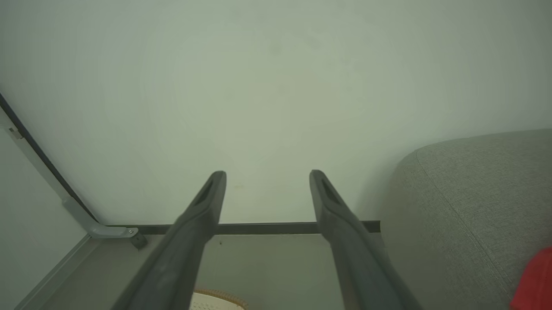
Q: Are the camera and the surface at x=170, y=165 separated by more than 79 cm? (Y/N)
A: N
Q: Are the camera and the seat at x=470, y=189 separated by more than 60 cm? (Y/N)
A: N
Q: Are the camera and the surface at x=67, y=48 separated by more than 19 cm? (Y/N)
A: Y
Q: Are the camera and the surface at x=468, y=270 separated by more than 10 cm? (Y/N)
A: Y
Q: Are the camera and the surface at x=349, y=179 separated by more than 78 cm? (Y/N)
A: N
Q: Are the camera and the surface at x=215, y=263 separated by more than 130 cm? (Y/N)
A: N
